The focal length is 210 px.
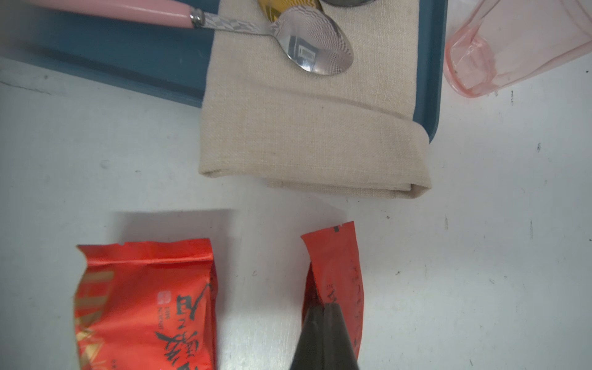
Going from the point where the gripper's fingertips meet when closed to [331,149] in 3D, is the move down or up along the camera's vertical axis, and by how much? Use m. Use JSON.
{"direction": "up", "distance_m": 0.074}

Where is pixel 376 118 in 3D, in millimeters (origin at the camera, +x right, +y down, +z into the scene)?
(48, -45, 138)

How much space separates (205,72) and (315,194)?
0.333ft

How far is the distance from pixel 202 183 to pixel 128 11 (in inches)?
3.60

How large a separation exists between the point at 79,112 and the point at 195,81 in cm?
6.4

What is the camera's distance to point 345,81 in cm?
14.4

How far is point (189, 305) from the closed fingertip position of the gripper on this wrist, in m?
0.061

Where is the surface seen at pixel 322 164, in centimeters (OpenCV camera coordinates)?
(1.0, -1.4, 12.0)

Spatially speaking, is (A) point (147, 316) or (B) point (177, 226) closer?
(A) point (147, 316)

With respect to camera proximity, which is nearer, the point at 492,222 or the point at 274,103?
the point at 274,103

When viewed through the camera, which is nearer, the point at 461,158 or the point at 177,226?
the point at 177,226

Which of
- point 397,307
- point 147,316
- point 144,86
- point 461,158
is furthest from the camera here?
point 461,158

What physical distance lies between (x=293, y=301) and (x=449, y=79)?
0.715 ft

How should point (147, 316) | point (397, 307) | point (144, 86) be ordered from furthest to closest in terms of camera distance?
1. point (397, 307)
2. point (144, 86)
3. point (147, 316)

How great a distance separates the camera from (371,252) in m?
0.155

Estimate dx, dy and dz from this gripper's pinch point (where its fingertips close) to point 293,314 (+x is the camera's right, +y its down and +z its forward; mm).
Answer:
(-13, 25, 42)

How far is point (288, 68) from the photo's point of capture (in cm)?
13.3

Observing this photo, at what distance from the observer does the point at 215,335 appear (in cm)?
11.9

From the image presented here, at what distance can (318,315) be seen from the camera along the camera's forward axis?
0.085 metres

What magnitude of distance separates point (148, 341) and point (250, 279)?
5.4cm

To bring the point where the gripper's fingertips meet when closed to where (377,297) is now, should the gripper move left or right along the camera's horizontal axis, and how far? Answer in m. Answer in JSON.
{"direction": "right", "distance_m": 0.049}

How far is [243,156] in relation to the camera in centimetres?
10.9

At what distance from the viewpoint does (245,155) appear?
0.109 meters

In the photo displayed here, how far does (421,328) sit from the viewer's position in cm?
16.1

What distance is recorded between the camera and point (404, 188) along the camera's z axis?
5.61 inches

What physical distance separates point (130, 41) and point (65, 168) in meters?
0.075

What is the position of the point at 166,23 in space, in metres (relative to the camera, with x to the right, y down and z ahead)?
(-0.077, -0.087, 0.115)
